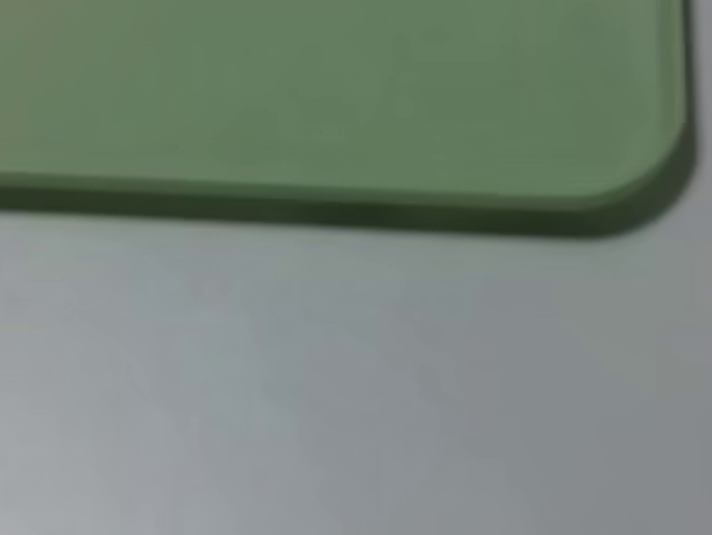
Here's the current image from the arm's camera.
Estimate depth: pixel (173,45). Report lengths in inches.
16.4
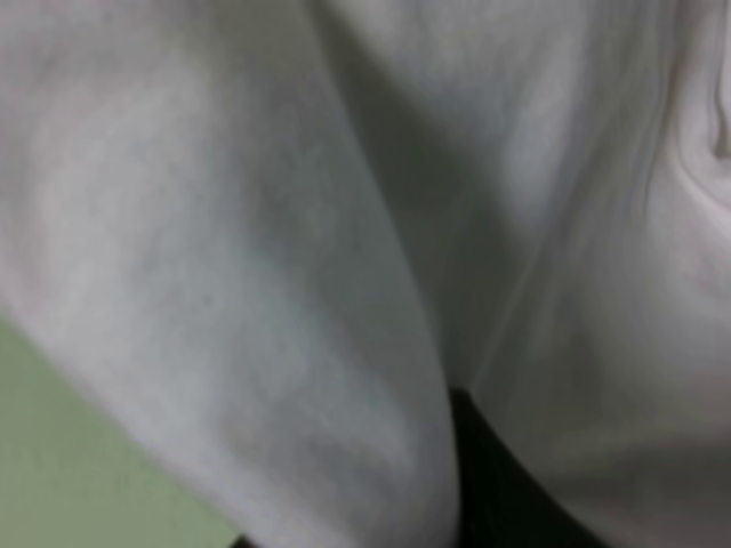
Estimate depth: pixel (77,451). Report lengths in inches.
7.2
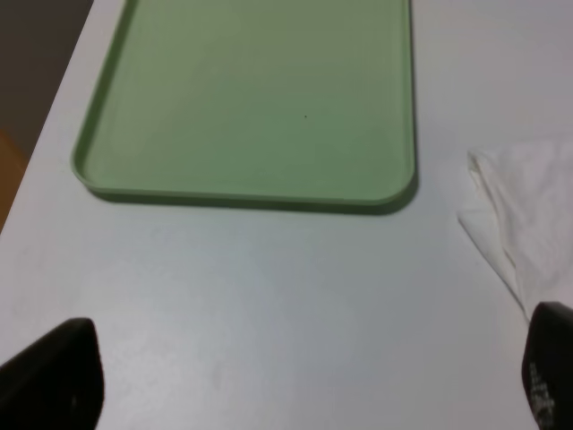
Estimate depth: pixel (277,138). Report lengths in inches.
16.5
